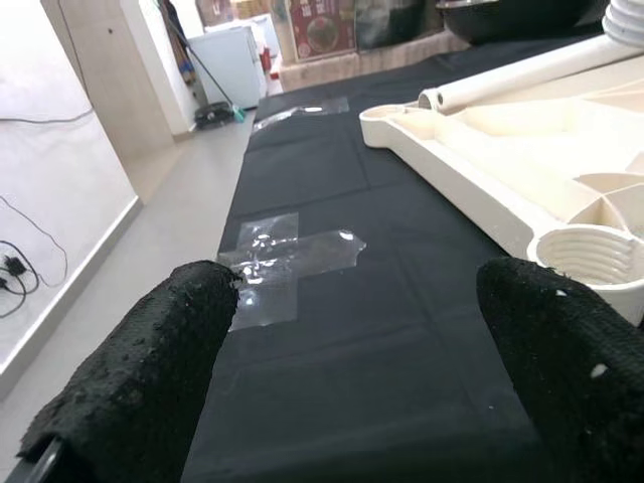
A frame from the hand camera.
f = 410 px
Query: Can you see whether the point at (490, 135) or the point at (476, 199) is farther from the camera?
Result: the point at (490, 135)
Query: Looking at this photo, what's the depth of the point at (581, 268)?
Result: 8.2 in
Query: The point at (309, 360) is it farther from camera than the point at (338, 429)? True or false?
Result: true
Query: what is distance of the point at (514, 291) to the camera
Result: 3.3 in
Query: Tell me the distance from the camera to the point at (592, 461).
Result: 2.4 in
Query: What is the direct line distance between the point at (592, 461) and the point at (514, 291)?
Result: 1.2 in
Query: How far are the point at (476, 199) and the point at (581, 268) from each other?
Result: 3.9 in
